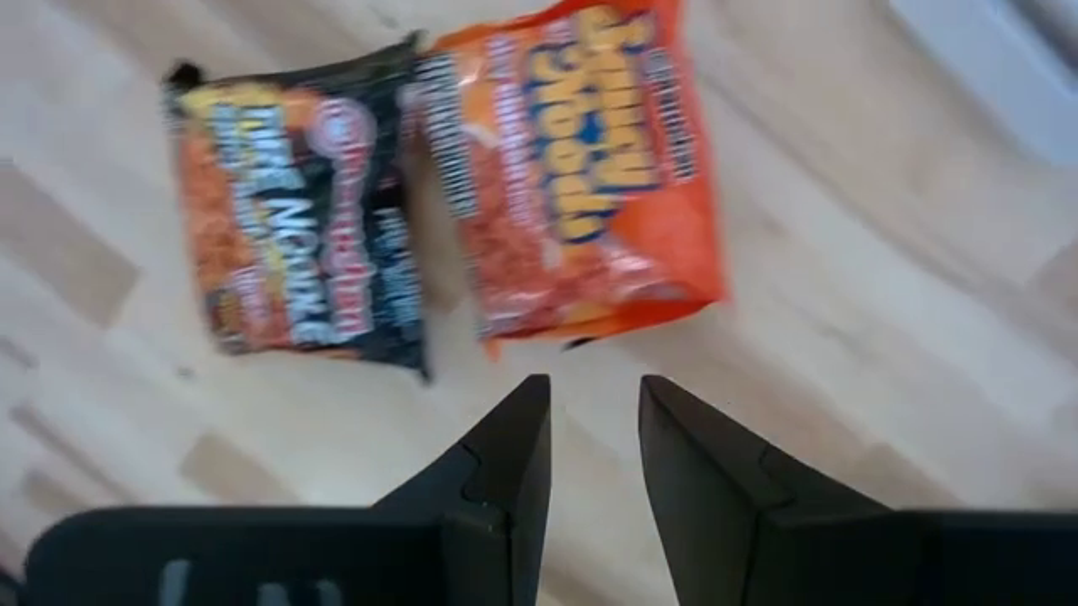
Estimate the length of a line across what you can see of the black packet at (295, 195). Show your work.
True span ≈ 11.7 cm
Edges: (293, 72), (298, 351)
Span in pixels = sqrt((298 - 293)^2 + (351 - 72)^2) = 279 px
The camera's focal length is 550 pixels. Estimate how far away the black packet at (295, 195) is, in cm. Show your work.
Depth = focal length * true span / span in pixels = 550 * 11.7 / 279 = 23.1 cm
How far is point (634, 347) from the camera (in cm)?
25.8
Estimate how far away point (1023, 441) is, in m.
0.241
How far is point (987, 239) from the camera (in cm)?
22.8
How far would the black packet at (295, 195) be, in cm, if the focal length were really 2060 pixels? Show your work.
Depth = focal length * true span / span in pixels = 2060 * 11.7 / 279 = 86.4 cm
